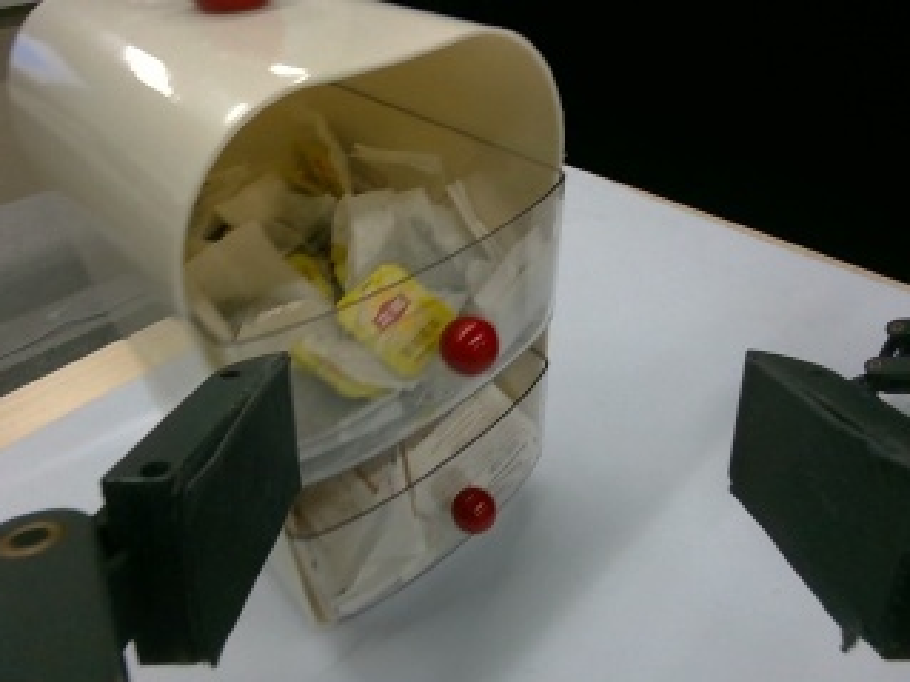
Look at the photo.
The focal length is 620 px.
1. Can you tell how far the small red knob seen at [469, 343] is from the camera? Measure in cm.
17.3 cm
2. width of the small red knob seen at [469, 343]? Measure in cm.
1.6 cm
